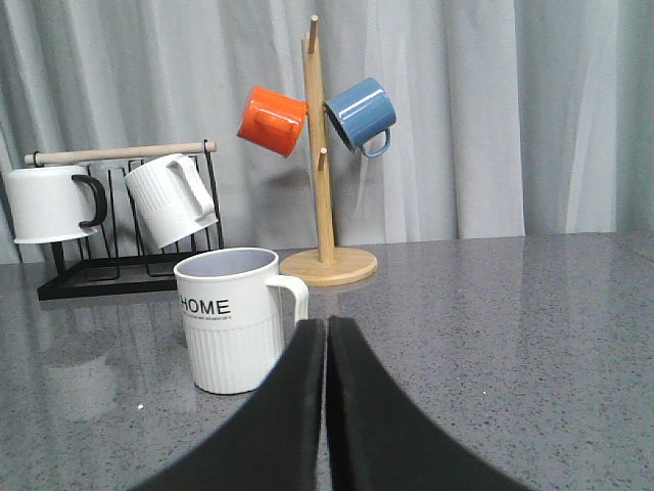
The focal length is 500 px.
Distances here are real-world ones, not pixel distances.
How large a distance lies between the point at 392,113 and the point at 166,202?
30.1 centimetres

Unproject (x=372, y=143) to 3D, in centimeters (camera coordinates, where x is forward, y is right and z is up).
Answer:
(70.6, 6.8, 12.6)

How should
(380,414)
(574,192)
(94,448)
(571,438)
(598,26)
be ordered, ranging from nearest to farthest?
(380,414), (571,438), (94,448), (598,26), (574,192)

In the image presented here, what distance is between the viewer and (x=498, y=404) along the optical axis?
1.171 ft

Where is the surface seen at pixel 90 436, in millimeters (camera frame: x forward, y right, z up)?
(356, -163, -142)

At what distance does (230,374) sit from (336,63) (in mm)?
499

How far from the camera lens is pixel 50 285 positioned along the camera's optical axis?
2.092ft

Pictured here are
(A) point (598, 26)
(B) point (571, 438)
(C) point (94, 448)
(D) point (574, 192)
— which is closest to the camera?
(B) point (571, 438)

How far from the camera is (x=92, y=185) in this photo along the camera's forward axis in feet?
2.097

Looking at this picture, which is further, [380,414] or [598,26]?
[598,26]

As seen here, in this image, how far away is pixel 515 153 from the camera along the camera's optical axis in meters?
0.726

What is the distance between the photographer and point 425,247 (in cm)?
73.6

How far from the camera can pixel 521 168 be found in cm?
74.4

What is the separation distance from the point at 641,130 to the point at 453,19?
30.8 cm

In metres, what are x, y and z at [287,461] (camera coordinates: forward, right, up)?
(0.062, -0.004, -0.028)

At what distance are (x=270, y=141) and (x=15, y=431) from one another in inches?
15.96

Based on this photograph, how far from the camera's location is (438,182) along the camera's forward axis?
767mm

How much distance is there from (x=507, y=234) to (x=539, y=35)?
281 millimetres

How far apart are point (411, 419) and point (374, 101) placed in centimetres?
58.1

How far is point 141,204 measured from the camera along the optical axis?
61.4 centimetres

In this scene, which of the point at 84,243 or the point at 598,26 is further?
the point at 84,243

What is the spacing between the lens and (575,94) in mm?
693

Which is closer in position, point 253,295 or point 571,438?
point 571,438
